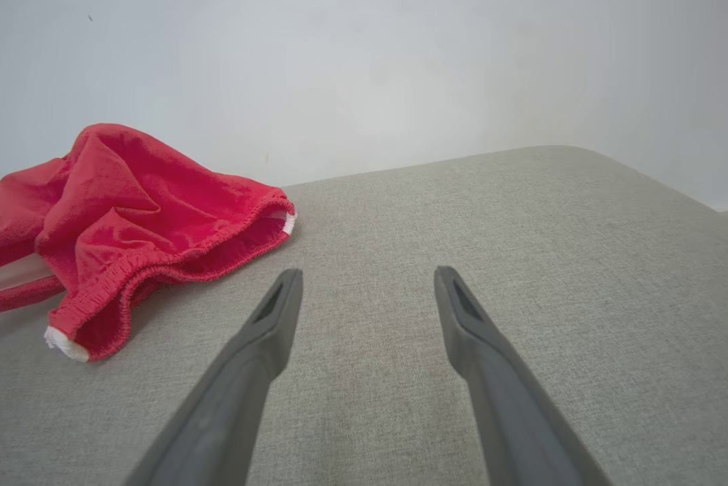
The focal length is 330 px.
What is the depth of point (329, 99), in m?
0.533
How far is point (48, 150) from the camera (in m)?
0.531
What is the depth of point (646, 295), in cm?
20.5
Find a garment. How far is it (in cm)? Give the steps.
Pixel: (120, 221)
Opposite edges: (53, 159), (144, 298)
Apparent size = √((144 - 53)² + (298 - 159)²) = 166 px
Physical size ≈ 12.3 cm
Depth = focal length · physical size / apparent size = 330 · 12.3 / 166 = 24.5 cm
